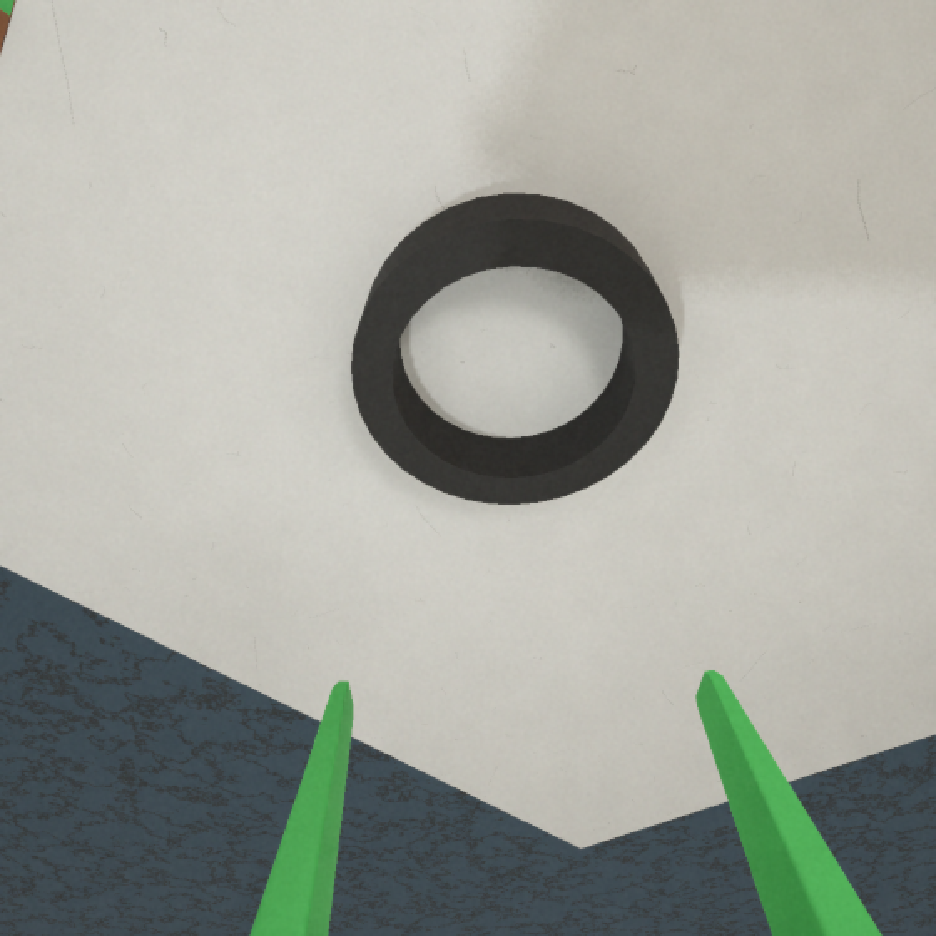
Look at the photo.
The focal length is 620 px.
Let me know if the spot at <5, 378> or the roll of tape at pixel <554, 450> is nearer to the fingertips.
The roll of tape at pixel <554, 450> is nearest.
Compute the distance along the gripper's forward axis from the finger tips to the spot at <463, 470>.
11.9 cm in the pointing direction.
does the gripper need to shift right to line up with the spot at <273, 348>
no
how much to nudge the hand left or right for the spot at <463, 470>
Probably 0.7 cm left.
